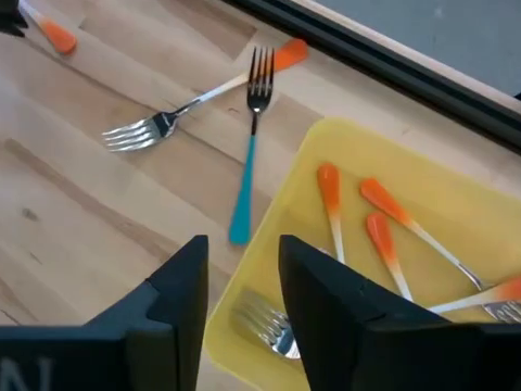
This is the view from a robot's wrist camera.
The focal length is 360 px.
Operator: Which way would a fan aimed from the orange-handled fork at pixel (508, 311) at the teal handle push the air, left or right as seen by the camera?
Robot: left
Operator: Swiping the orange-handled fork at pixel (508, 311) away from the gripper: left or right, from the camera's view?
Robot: right
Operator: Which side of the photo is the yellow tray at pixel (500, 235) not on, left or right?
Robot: left
